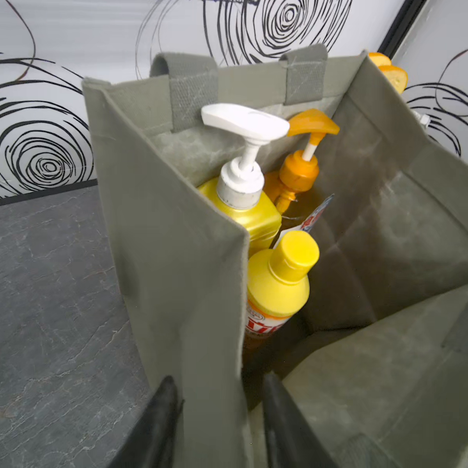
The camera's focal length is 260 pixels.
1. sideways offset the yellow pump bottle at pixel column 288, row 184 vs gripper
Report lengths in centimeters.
right 6.9 centimeters
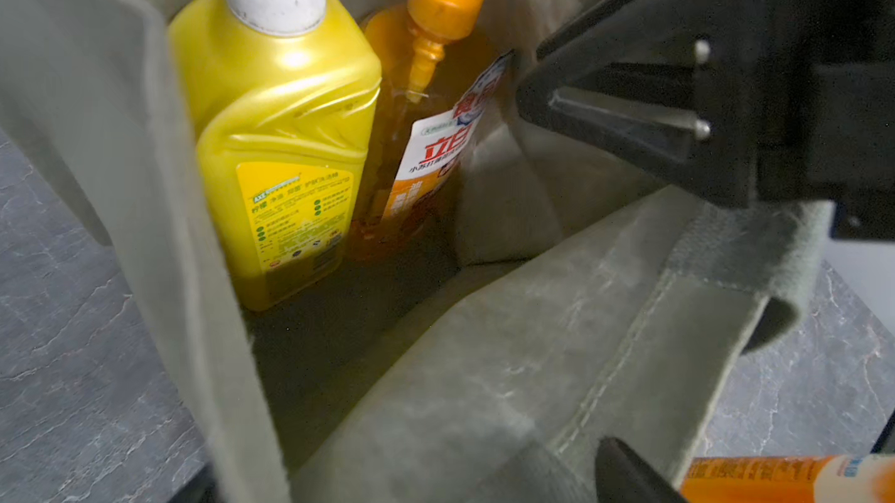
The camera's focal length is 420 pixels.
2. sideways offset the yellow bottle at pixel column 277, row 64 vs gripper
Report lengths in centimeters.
left 5.3 centimeters
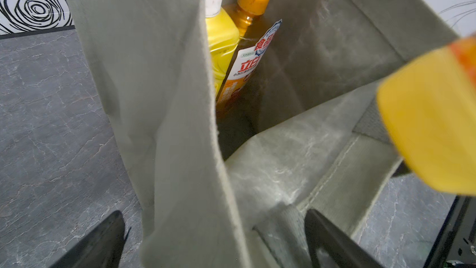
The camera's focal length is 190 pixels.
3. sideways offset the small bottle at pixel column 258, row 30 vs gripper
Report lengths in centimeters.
right 5.4 centimeters
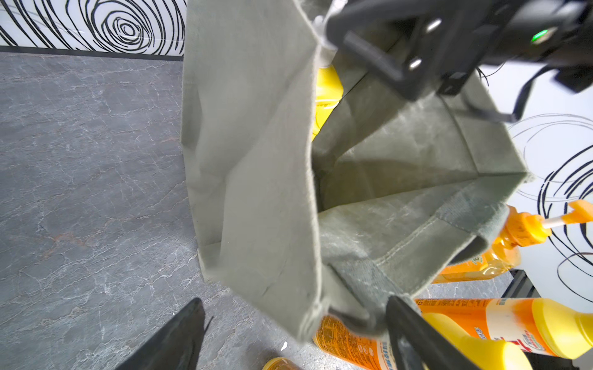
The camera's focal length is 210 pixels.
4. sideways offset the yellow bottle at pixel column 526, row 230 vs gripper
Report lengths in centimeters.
right 26.8 centimeters
